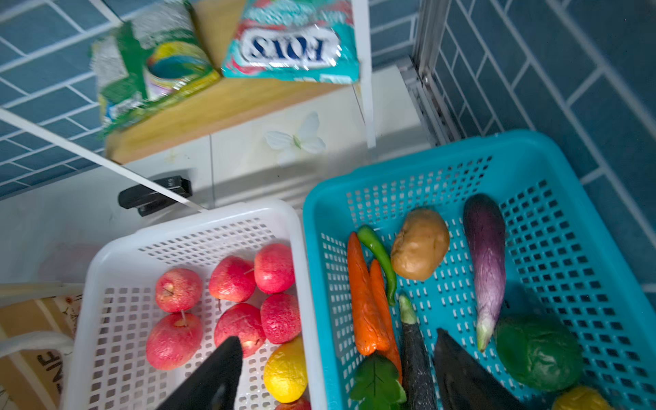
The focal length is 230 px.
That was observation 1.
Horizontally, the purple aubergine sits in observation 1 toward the right.
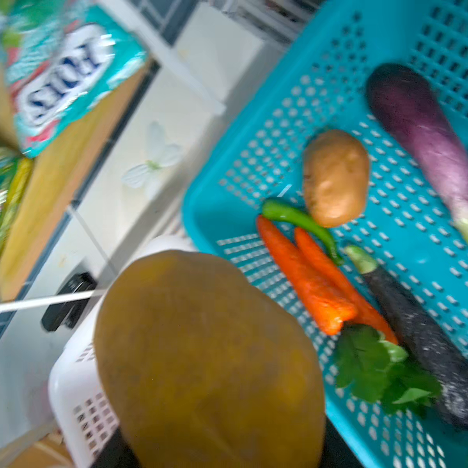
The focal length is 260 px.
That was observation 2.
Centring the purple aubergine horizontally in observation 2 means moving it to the left.
